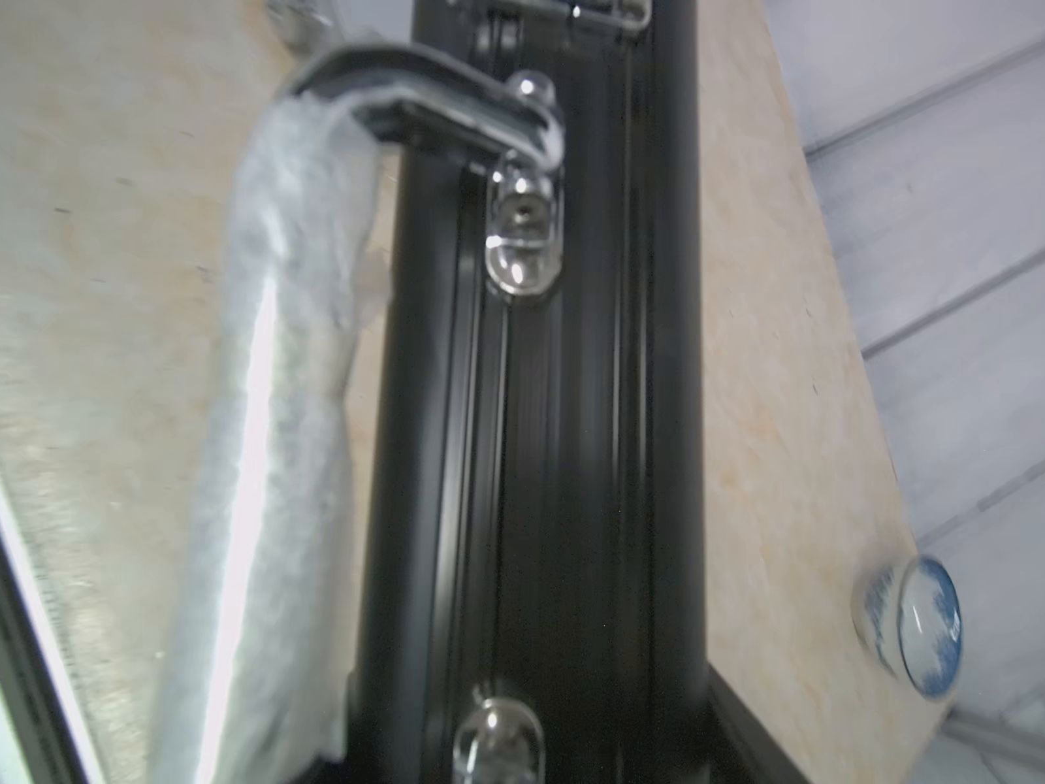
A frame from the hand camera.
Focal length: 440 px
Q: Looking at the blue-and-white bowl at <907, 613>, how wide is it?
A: roughly 9.9 centimeters
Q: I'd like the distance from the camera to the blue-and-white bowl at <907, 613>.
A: That's 39.2 centimeters.
